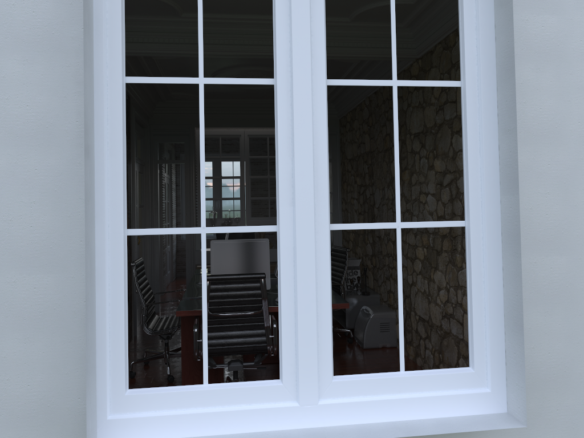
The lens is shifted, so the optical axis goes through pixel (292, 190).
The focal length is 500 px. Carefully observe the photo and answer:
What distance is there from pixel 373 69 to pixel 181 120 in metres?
3.11

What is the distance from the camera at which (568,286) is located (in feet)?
6.95

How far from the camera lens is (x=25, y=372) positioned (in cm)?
183

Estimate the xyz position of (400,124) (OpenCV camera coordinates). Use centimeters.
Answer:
(108, -66, 503)

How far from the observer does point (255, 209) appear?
780 cm

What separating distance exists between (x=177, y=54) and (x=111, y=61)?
2.62 m

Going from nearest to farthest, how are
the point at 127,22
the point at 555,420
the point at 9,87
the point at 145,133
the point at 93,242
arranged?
the point at 93,242, the point at 9,87, the point at 555,420, the point at 127,22, the point at 145,133

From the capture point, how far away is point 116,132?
1.78 m

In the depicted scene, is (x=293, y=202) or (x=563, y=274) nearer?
(x=293, y=202)

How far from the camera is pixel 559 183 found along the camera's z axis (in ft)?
6.98

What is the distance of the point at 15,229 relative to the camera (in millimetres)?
1842

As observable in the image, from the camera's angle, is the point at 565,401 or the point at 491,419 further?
the point at 565,401

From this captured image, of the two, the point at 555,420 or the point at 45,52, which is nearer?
the point at 45,52

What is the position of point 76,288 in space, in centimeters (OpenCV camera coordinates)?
(-80, 36, 186)

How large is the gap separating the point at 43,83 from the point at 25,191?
406mm

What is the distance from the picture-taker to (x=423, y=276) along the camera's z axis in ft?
14.7

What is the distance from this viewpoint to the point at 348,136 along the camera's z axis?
7.08 metres

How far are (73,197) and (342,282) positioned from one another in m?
3.80

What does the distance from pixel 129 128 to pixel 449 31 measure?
12.0 ft

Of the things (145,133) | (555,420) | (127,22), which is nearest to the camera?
(555,420)

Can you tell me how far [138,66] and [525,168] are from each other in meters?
4.35

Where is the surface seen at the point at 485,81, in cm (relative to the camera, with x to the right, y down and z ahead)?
(75, -42, 195)

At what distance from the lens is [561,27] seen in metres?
2.15
